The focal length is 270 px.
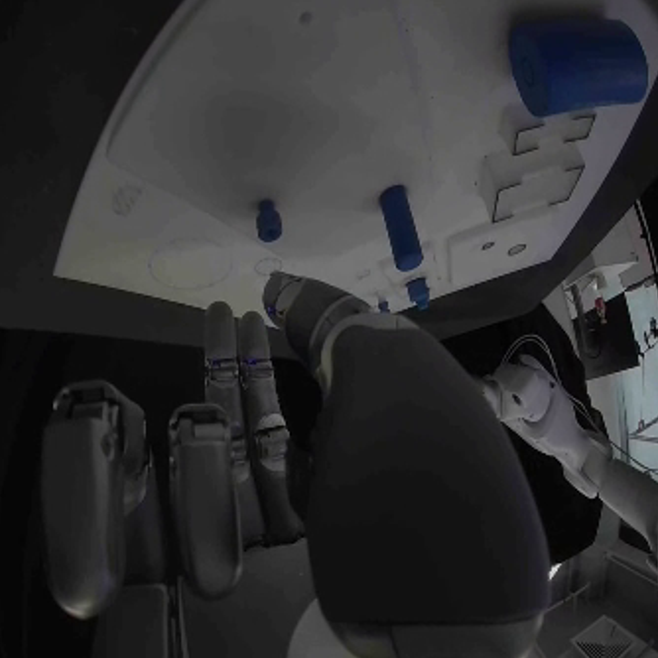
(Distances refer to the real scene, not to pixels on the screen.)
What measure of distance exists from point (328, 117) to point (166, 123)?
6.2 cm

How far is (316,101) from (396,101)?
3.3 cm

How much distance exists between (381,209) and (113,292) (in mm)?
202

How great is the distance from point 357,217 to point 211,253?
0.327 ft

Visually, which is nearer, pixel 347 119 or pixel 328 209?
pixel 347 119

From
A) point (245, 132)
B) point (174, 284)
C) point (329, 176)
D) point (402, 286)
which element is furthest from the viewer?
point (402, 286)

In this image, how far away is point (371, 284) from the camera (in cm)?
28.7

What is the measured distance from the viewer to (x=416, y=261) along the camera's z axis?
13.8 cm

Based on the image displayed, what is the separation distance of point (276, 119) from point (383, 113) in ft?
0.14

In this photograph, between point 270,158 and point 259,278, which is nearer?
point 270,158

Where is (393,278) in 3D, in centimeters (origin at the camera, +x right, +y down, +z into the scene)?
(6.7, -4.3, 27.8)

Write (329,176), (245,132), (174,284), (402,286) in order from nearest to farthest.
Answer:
(245,132)
(329,176)
(174,284)
(402,286)

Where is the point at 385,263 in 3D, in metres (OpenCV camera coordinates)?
(0.053, -0.051, 0.249)

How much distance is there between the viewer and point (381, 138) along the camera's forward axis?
0.11 m

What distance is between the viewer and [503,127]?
0.386ft

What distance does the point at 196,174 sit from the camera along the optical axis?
102 mm

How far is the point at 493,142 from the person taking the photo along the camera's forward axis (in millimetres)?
131

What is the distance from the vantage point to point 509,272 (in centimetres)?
33.6

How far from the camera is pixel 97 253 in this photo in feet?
0.42

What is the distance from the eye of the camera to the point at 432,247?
236mm

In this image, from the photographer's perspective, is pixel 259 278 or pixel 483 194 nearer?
pixel 483 194

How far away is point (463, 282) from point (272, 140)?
0.30 m

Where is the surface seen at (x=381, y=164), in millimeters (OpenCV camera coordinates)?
(27, -67, 127)
